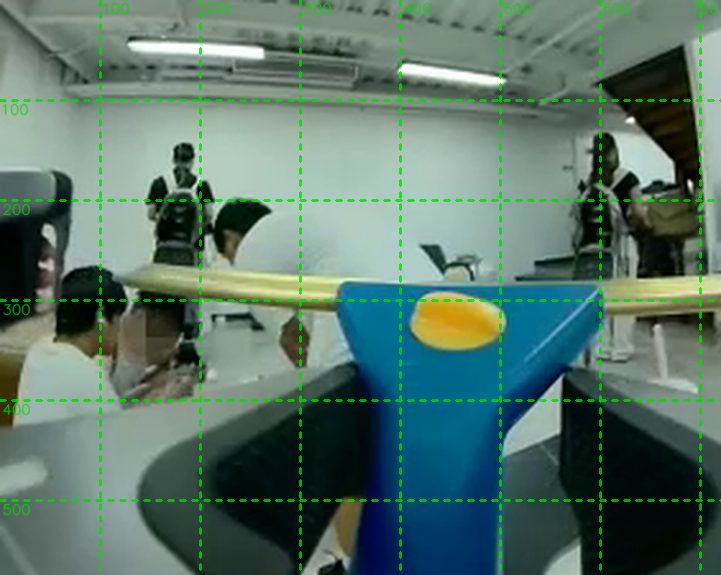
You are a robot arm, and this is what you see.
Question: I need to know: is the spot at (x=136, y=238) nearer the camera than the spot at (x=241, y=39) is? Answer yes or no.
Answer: no

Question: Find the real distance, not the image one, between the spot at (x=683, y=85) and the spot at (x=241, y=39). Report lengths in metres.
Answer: 4.91

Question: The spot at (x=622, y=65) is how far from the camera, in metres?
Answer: 2.85

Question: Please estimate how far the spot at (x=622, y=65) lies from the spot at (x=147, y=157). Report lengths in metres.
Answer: 5.48

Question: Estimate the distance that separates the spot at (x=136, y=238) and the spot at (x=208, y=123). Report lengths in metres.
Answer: 1.58

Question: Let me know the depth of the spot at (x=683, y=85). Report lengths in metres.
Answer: 2.87

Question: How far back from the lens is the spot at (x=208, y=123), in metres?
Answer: 4.36

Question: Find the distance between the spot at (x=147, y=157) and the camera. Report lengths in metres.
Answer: 4.35

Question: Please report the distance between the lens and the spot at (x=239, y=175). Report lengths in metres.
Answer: 4.52

